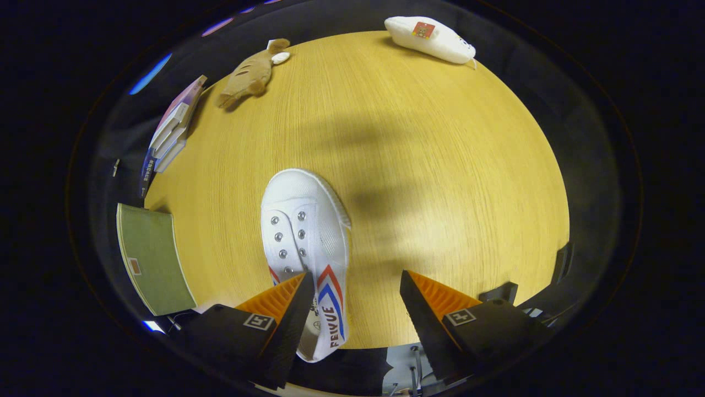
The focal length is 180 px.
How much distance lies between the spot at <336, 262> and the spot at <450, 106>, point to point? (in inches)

~10.5 inches

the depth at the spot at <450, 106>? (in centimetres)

~18.9 centimetres

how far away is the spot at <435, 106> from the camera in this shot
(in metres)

~0.193 metres

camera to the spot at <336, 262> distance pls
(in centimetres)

~15.9 centimetres

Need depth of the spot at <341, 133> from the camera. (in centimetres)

~20.9 centimetres

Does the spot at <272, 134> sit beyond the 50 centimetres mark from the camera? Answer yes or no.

No

